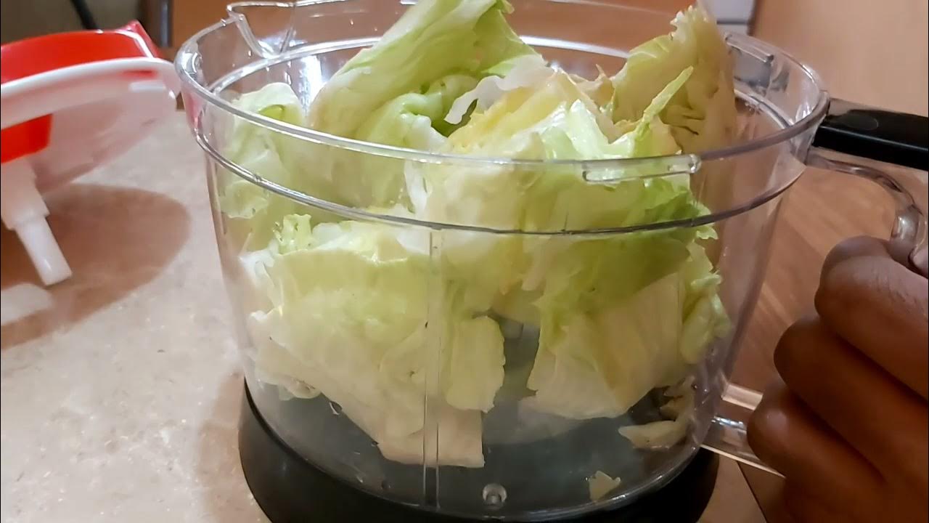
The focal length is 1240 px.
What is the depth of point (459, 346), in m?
0.336
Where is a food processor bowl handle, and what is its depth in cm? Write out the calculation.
Location: (865, 158)
Edges: (726, 454), (904, 113)
Span in the image = sqrt((904 - 726)**2 + (454 - 113)**2) = 385 px
Real span ~ 10.5 cm
Depth = focal length * real span / span in the image = 1240 * 10.5 / 385 = 33.8 cm
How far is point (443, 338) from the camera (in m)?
0.337
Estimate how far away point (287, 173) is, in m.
0.365
